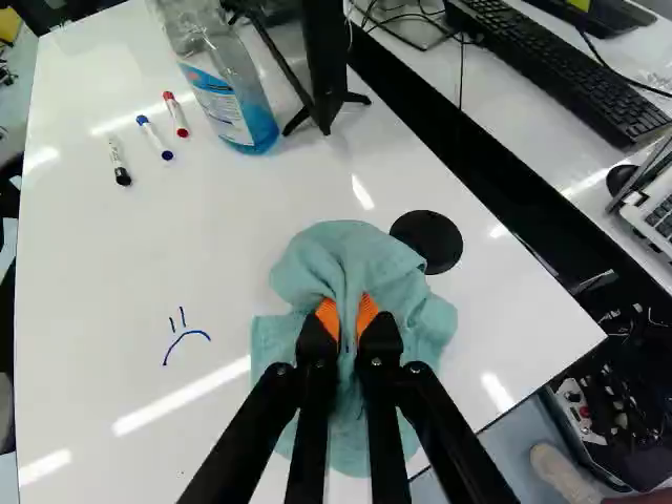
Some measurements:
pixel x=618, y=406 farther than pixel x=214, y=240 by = 38.1 cm
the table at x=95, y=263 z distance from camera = 32.3 cm
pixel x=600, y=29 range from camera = 45.0 cm
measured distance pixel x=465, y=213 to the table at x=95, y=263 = 48.7 cm
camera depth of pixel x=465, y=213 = 32.4 cm
